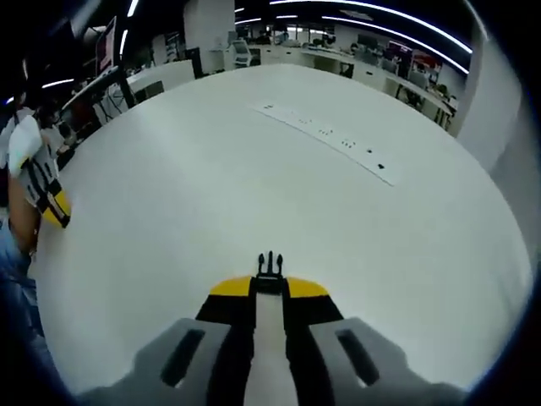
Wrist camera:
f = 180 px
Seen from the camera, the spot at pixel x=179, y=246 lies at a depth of 13.8 cm.
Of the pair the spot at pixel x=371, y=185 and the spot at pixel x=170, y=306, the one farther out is the spot at pixel x=371, y=185.
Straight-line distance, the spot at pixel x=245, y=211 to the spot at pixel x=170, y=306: 10.7 cm.
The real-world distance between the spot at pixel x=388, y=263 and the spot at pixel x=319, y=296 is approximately 9.0 cm.
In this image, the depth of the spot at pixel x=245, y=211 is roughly 16.1 cm.
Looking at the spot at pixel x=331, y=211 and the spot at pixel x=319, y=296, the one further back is the spot at pixel x=331, y=211.
